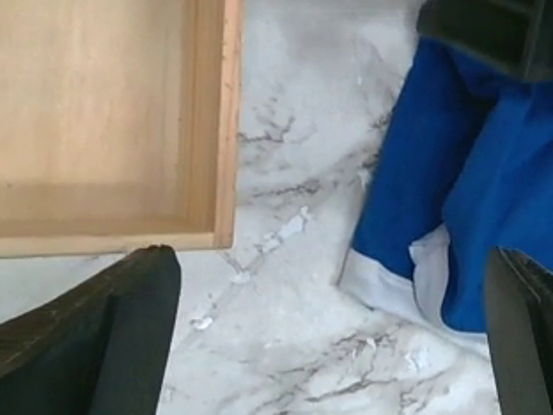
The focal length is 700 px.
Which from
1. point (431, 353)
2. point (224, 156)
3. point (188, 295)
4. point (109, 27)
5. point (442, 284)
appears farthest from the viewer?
point (431, 353)

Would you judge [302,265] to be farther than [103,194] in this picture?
Yes

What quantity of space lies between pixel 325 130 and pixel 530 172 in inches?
4.06

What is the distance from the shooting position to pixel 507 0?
256mm

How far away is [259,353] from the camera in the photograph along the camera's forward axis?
303 millimetres

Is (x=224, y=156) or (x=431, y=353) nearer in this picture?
(x=224, y=156)

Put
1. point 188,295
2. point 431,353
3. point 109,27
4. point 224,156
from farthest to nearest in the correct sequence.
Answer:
point 431,353, point 188,295, point 109,27, point 224,156

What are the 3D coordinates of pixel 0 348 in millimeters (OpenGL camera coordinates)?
(-35, -18, -94)

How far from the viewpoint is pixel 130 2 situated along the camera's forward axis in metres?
0.261

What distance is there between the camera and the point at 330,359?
31.7 cm

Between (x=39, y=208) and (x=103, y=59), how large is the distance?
5.8 centimetres

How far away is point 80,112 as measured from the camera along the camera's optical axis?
0.849 ft

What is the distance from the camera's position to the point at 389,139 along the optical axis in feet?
1.026

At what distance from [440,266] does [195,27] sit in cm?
15.1

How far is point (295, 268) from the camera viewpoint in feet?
1.002

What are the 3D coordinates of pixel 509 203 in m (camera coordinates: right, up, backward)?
(0.111, 0.002, -0.321)

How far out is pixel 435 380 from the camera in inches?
13.50

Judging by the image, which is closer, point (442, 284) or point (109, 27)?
point (109, 27)

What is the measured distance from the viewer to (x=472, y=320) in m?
0.315

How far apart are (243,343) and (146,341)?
0.171 meters

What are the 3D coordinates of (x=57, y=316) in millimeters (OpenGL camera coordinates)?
(-31, -16, -106)

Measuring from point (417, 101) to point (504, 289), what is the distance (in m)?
0.202

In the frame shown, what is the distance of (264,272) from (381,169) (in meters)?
0.070
